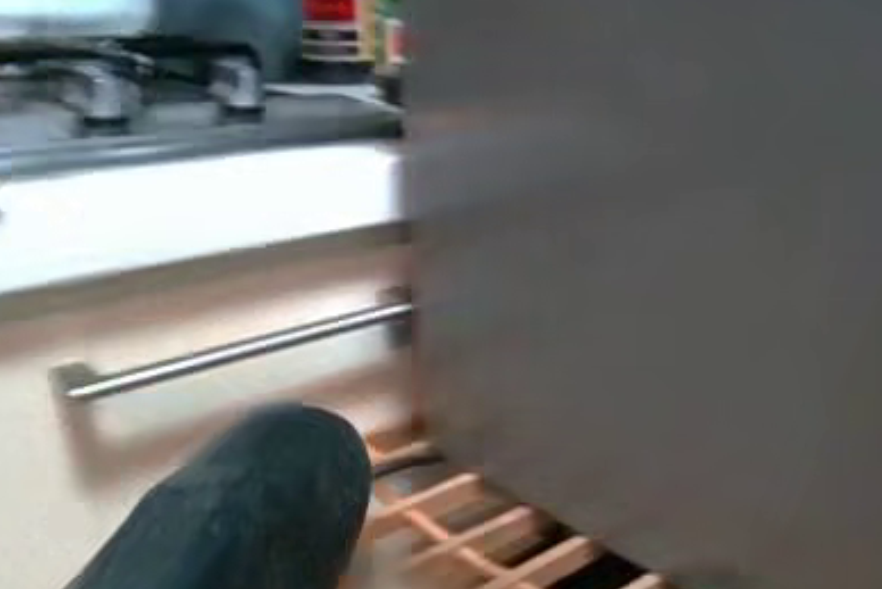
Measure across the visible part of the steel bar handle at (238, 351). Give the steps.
Real size ≈ 19.2 cm
Edge pixels: (56, 387), (411, 317)
Size in pixels = √((411 − 56)² + (387 − 317)²) = 362 px
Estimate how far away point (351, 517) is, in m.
0.098
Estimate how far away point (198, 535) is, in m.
0.068
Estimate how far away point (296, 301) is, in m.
0.523
